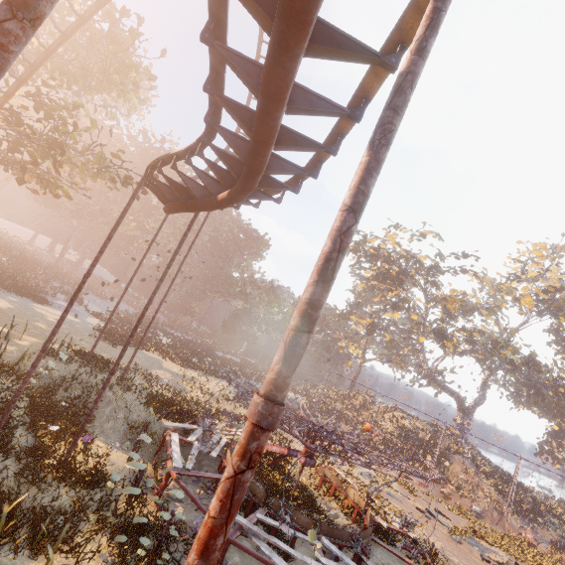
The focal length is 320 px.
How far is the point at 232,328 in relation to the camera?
56055 mm

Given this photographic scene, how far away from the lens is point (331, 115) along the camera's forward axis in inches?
165

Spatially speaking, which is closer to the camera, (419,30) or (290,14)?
(419,30)

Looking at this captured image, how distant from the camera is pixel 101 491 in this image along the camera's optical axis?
390 inches

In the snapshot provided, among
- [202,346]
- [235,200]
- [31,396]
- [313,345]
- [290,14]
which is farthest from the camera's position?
[313,345]

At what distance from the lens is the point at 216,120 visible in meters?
6.04

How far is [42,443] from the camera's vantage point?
10670 mm

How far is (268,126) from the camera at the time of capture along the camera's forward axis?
4035mm

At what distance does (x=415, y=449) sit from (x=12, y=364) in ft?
123

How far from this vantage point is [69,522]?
697 centimetres

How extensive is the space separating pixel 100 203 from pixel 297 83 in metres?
62.2

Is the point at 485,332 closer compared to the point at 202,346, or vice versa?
the point at 485,332

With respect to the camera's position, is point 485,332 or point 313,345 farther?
point 313,345

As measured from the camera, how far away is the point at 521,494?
35.0 m

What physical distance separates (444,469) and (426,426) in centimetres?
672

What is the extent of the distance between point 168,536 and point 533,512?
4230cm

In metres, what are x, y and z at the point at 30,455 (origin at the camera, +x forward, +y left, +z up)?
(9.97, 7.86, -5.38)

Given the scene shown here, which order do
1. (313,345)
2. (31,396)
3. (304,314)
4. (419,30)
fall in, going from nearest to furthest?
1. (304,314)
2. (419,30)
3. (31,396)
4. (313,345)

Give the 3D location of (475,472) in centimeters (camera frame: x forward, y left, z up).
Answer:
(3467, -2095, -2059)

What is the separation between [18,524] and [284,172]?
10010mm

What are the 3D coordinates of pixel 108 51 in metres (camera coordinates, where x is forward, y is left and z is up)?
(17.13, 9.41, 12.55)

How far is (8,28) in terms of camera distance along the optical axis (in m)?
1.57

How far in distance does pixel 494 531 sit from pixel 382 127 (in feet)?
111
